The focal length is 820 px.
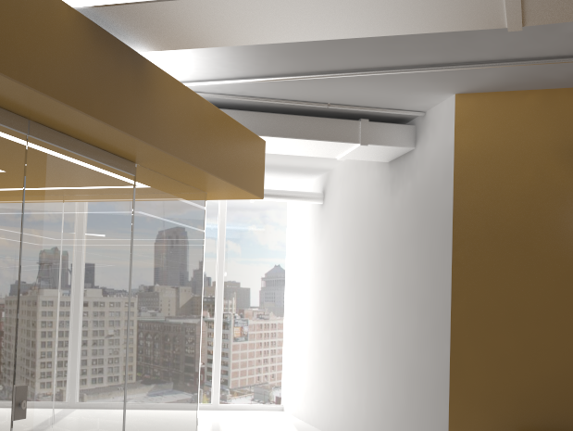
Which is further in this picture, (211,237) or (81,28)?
(211,237)

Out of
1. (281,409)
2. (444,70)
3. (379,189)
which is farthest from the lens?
(281,409)

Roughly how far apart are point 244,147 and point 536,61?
313 cm

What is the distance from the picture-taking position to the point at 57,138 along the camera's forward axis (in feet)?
21.1

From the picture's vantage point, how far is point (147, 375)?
7.85 meters

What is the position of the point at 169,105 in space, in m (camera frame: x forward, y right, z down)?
(7.27, -1.03, -0.97)

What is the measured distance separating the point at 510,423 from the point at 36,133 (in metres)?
5.84

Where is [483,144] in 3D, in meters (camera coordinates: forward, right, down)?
(9.35, 2.21, -0.79)

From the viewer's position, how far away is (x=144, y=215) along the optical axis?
786 cm

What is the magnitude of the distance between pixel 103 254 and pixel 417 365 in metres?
4.58

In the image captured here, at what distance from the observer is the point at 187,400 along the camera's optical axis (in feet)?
28.7

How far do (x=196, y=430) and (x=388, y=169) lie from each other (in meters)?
4.62

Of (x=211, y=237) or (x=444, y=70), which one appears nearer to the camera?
(x=444, y=70)

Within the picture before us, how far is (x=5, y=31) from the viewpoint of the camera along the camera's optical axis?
5.02m

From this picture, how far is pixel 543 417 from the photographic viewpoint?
28.8 feet

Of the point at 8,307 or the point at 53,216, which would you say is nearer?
the point at 8,307

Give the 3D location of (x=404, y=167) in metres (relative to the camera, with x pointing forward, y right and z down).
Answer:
(10.94, 1.55, -0.63)

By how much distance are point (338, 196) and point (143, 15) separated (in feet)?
26.5

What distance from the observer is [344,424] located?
41.6 ft

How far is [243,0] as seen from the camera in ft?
18.7

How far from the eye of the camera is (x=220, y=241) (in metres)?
16.8

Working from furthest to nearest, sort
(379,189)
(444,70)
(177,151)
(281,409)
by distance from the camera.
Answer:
(281,409)
(379,189)
(444,70)
(177,151)

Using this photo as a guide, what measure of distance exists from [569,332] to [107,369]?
16.1 feet
